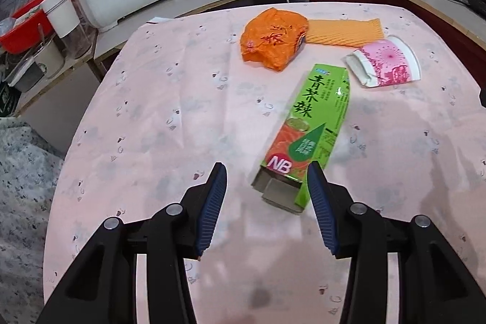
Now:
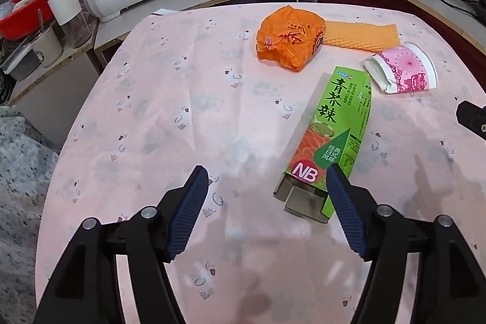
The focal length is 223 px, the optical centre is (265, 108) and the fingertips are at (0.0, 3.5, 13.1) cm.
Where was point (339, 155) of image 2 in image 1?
[313, 148]
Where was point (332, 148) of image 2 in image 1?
[307, 141]
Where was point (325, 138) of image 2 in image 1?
[300, 133]
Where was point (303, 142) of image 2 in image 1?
[278, 136]
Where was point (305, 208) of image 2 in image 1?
[281, 198]
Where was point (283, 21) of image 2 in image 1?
[266, 23]
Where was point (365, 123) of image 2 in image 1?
[342, 117]
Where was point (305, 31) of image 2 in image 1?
[287, 31]
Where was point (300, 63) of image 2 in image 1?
[282, 63]
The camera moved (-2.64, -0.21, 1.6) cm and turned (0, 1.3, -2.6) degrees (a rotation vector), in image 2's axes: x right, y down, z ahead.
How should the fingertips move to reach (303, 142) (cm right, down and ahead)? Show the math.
Same point in image 1: (278, 136)
Lens distortion: small
Corrected for the turn = (278, 136) rotated by (0, -1.3, 2.6) degrees = (272, 136)
Disparity in x = 272 - 303 = -31 px
Pixels from centre = 272 - 265 = 7 px
Depth = (focal length * move right - pixels from centre * move ahead) / disparity = (223 * (-2.64) - 7 * 1.6) / (-31) = (-588.72 - 11.2) / (-31) = -599.92 / (-31) = 19.4 cm
Right of the camera = (x - centre x) * depth / focal length = (303 - 265) * 19.4 / 223 = 3.3 cm
Down from the camera = (y - centre y) * depth / focal length = (142 - 108) * 19.4 / 223 = 3.0 cm
From the fingertips = (right, down, depth) - fingertips = (3.3, 3.0, 19.4) - (0.0, 3.5, 13.1) = (3.3, -0.5, 6.3) cm
Between the fingers? no
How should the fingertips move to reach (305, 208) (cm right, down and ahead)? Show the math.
Same point in image 1: (281, 198)
Lens distortion: too large to triangulate
Depth by eye ~ 16.2 cm
Right of the camera ~ 3.1 cm
Down from the camera ~ 7.9 cm
From the fingertips = (right, down, depth) - fingertips = (3.1, 7.9, 16.2) - (0.0, 3.5, 13.1) = (3.1, 4.4, 3.1) cm
Between the fingers? no
